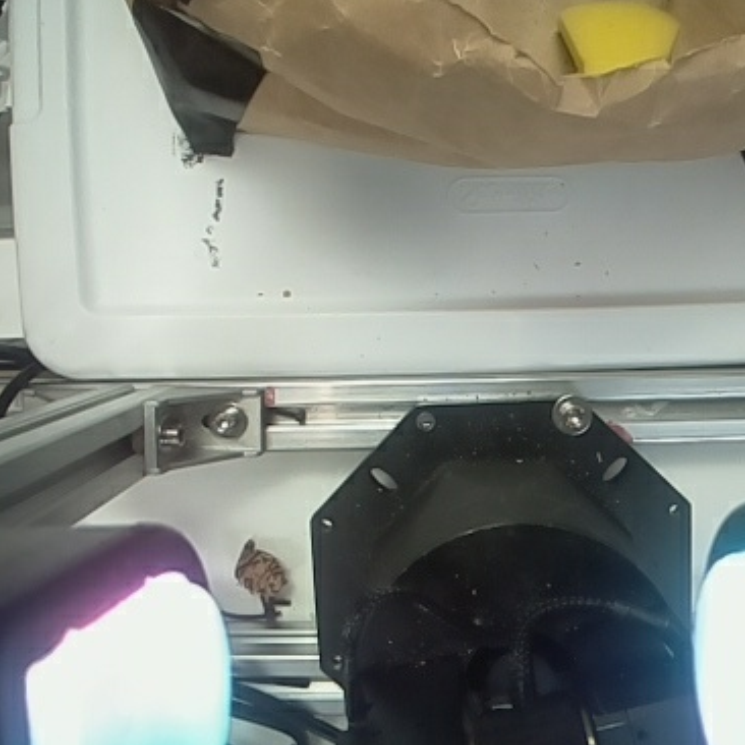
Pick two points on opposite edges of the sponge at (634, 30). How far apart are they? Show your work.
Actual size ≈ 4.2 cm
Edge pixels: (567, 45), (676, 21)
Size in pixels = sqrt((676 - 567)^2 + (45 - 21)^2) = 112 px
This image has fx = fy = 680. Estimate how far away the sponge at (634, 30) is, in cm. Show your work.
Depth = focal length * actual size / size in pixels = 680 * 4.2 / 112 = 25.5 cm
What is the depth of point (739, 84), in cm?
15.6
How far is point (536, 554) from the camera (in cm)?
20.4
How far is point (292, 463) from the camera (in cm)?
31.1
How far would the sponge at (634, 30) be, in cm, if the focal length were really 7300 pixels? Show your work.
Depth = focal length * actual size / size in pixels = 7300 * 4.2 / 112 = 273.8 cm
